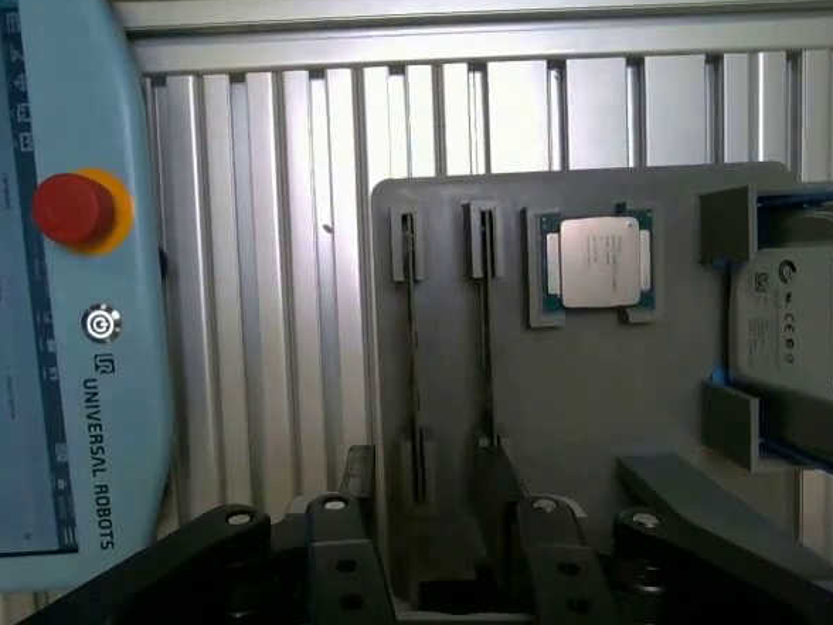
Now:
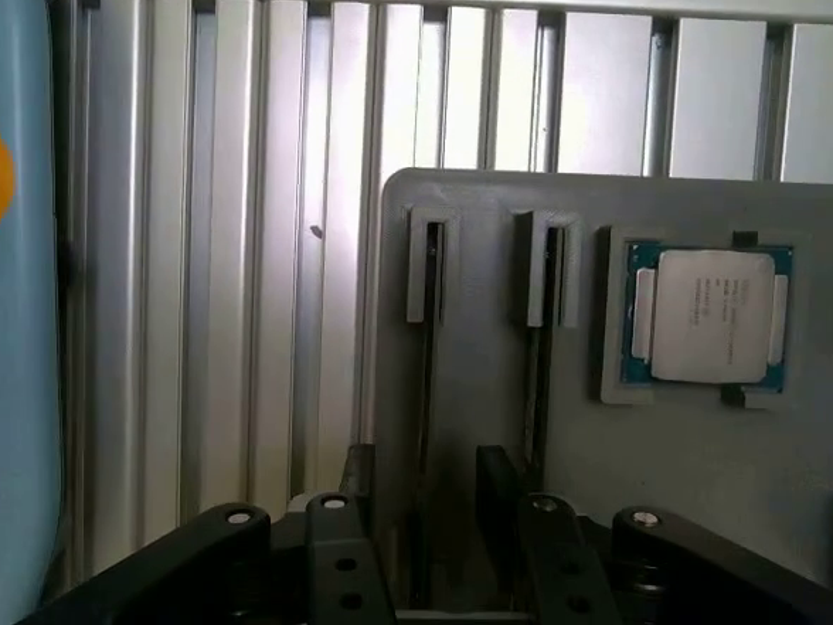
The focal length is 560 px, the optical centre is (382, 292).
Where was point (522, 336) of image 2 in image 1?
[475, 287]
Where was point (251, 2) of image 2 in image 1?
[269, 74]
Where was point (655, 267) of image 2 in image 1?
[558, 232]
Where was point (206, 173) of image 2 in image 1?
[247, 195]
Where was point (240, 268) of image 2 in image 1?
[276, 258]
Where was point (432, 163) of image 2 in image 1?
[404, 176]
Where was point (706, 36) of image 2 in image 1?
[585, 71]
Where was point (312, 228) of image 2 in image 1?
[324, 227]
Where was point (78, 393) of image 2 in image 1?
[170, 355]
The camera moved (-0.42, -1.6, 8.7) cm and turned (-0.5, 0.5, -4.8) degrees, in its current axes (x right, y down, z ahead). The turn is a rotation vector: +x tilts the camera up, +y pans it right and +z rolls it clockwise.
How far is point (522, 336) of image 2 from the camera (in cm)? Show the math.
In image 1: (475, 287)
Lens distortion: small
With the camera's turn undone = (475, 287) rotated by (0.5, -0.5, 4.8) degrees = (470, 290)
Disparity in x = 470 − 522 = -52 px
Pixels from centre = 470 − 382 = 88 px
Depth = (focal length × move right − pixels from centre × move ahead) ÷ disparity = (560 × (-0.42) − 88 × 8.7) ÷ (-52) = (-235.2 − 765.6) ÷ (-52) = -1000.8 ÷ (-52) = 19.2 cm
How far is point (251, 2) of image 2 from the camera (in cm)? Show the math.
In image 1: (269, 74)
Lens distortion: small
With the camera's turn undone = (269, 74) rotated by (0.5, -0.5, 4.8) degrees = (282, 59)
Disparity in y = 59 − 2 = 57 px
Pixels from centre = 59 − 292 = -233 px
Depth = (focal length × move down − pixels from centre × move ahead) ÷ disparity = (560 × (-1.6) − (-233) × 8.7) ÷ 57 = (-896 − (-2027.1)) ÷ 57 = 1131.1 ÷ 57 = 19.8 cm
